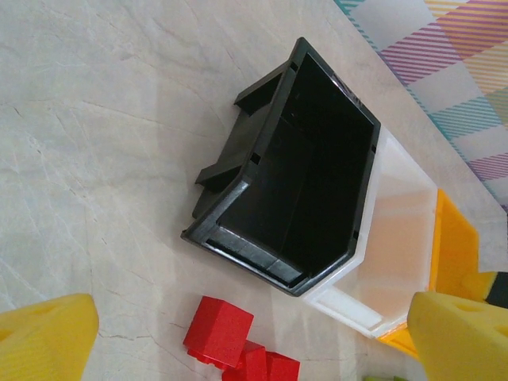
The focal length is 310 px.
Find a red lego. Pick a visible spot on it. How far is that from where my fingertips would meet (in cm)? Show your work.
Where the fingertips would meet: at (252, 309), depth ≈ 9.3 cm
Red lego: at (216, 337), depth ≈ 21.9 cm
Forward = object depth - fingertip depth = 21.9 - 9.3 = 12.6 cm
Right of the fingertips ≈ -2.4 cm
Down from the fingertips ≈ 6.8 cm
Total distance = sqrt(forward^2 + right^2 + down^2) = sqrt(12.6^2 + (-2.4)^2 + 6.8^2) = 14.5 cm
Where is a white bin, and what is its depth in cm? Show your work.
Pixel: (369, 293)
Edges: (349, 325), (421, 169)
Size in the image = sqrt((421 - 349)^2 + (325 - 169)^2) = 172 px
Real size ≈ 18.5 cm
Depth = focal length * real size / size in the image = 310 * 18.5 / 172 = 33.3 cm
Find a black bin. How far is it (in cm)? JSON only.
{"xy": [279, 208], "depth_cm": 31.2}
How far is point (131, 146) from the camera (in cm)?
23.6
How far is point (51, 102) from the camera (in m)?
0.208
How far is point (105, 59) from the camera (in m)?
0.235
